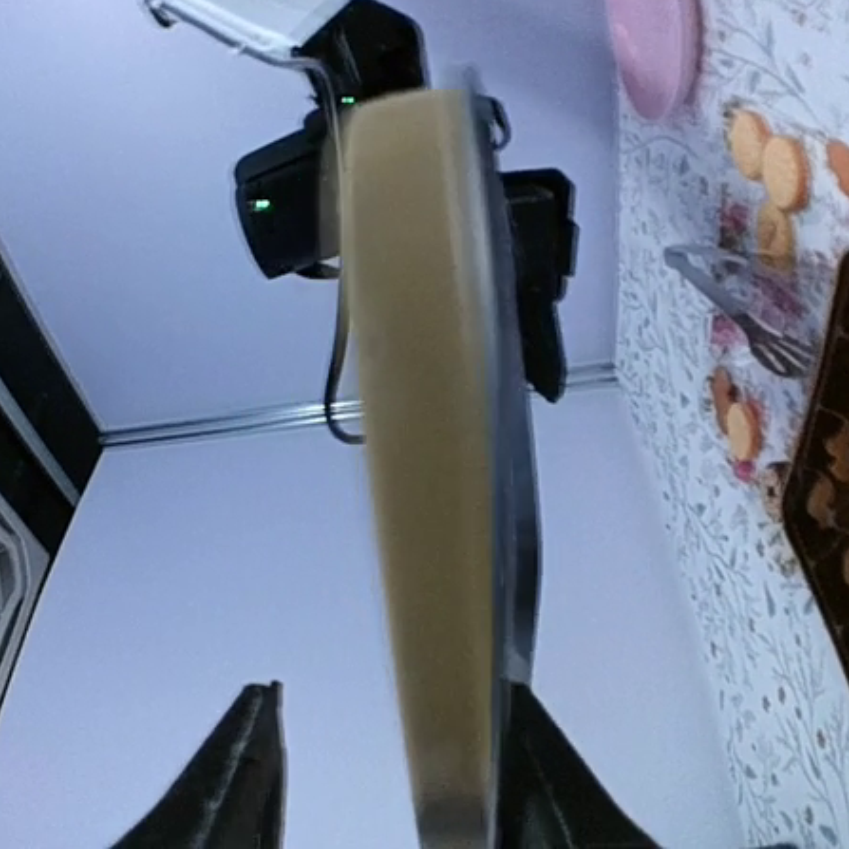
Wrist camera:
Q: If the wrist turned the camera toward the round golden cookie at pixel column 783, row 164, would it be turning right or left?
A: Right
Q: If a marble started at the round golden cookie and rolled straight toward the left edge of the photo, would it cross the photo's centre line?
A: Yes
